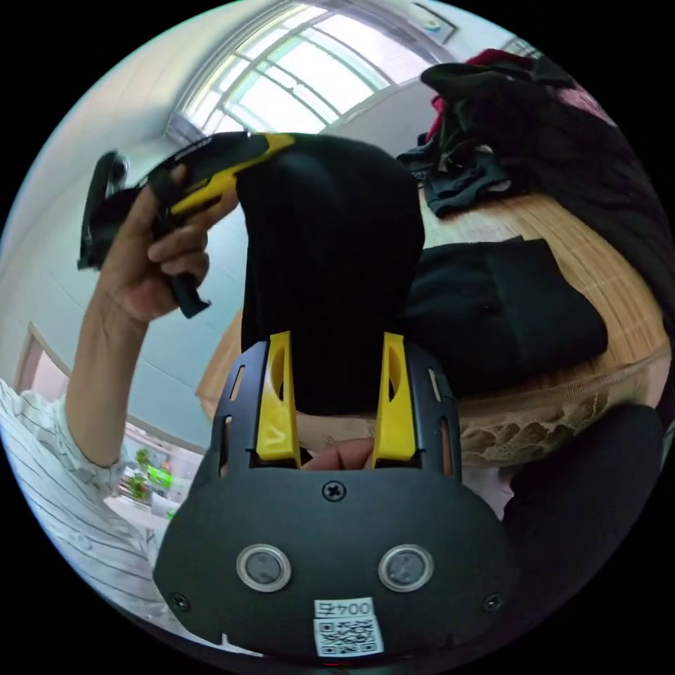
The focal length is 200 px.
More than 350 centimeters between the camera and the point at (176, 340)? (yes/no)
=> No.
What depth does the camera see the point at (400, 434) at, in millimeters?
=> 65 millimeters.
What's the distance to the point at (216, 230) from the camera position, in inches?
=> 71.3 inches.
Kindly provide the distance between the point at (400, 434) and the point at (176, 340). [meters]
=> 2.032 meters.
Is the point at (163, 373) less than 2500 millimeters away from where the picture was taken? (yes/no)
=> Yes.
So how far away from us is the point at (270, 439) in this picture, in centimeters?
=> 6.3 centimeters.
